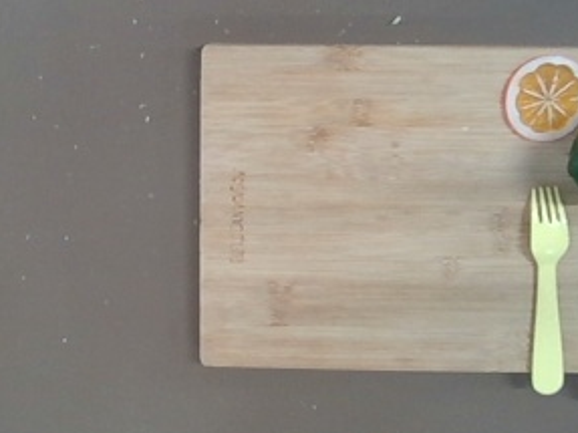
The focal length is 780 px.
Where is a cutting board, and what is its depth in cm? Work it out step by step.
Position in the image: (389, 204)
Edge pixels: (441, 372), (446, 46)
Span in pixels = sqrt((446 - 441)^2 + (372 - 46)^2) = 326 px
Physical span: about 24.0 cm
Depth = focal length * physical span / span in pixels = 780 * 24.0 / 326 = 57.4 cm
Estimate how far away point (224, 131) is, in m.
0.540
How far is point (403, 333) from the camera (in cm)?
57.1
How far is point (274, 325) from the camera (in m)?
0.574
